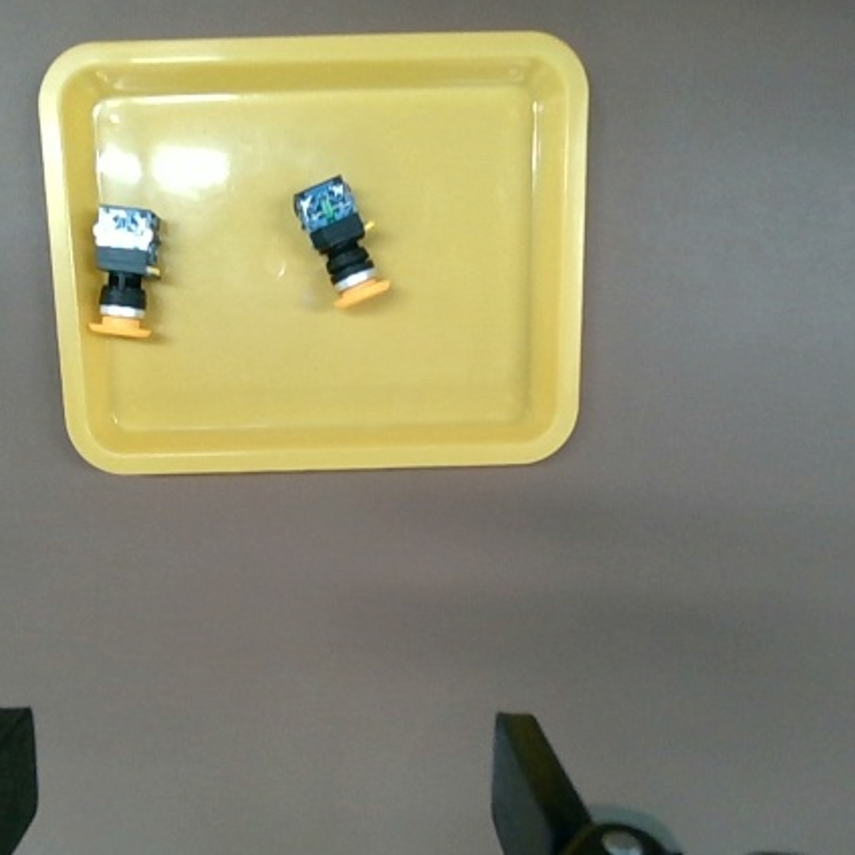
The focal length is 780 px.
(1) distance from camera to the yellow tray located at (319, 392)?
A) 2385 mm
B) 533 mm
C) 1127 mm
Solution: B
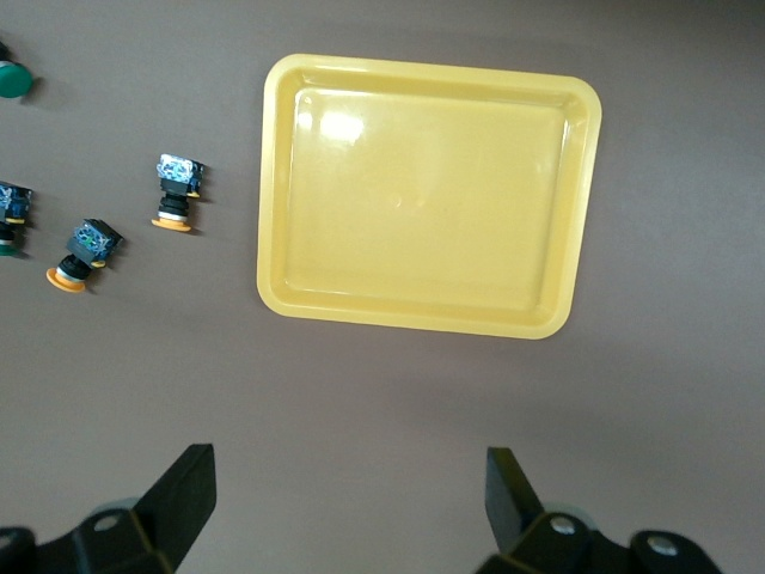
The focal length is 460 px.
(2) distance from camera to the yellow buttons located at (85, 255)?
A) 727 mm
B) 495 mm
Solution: B
